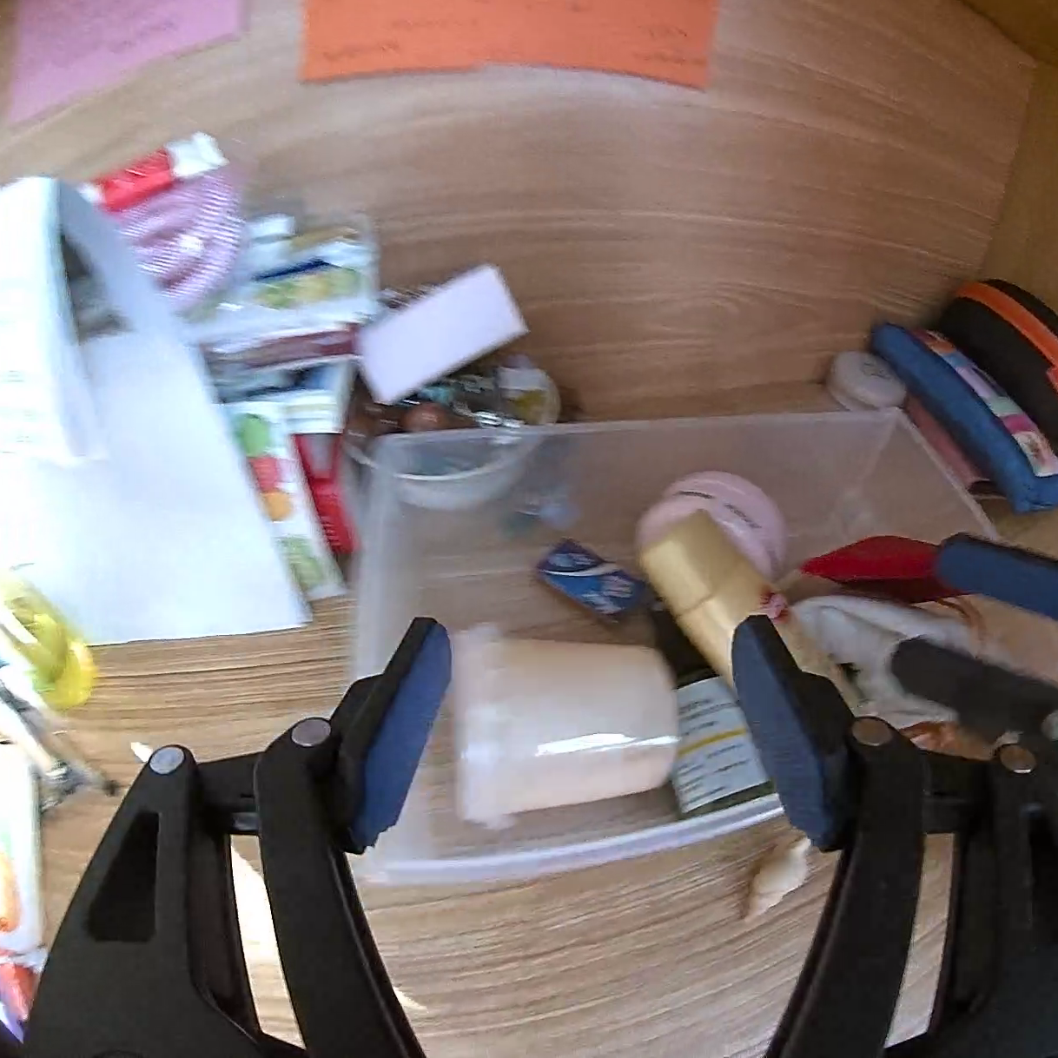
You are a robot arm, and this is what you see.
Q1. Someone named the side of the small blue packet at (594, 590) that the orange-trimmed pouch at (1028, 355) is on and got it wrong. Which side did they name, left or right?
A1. Left.

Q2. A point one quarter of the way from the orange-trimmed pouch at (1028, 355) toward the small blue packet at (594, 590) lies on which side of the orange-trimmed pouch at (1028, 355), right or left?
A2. Left.

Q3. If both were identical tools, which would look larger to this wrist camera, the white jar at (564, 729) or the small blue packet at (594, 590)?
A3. The white jar.

